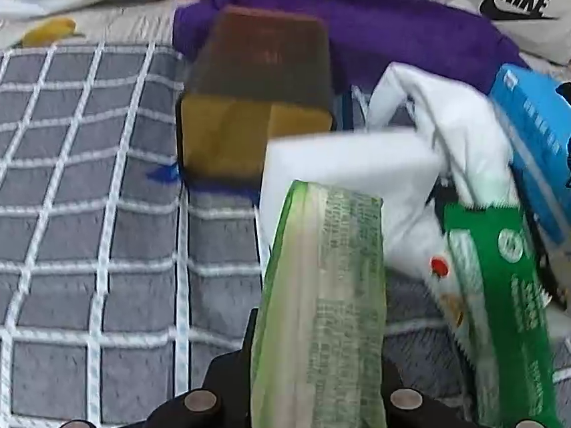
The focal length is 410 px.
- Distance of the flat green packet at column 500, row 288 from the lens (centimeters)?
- 17.4 cm
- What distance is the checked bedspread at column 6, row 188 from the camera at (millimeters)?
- 201 mm
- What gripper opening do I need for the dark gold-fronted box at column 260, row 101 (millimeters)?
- 74 mm
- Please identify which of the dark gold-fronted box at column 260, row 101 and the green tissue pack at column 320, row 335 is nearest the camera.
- the green tissue pack
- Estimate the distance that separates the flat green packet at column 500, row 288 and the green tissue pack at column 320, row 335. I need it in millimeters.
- 137 mm
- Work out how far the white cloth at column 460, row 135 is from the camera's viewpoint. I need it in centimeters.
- 21.8 cm
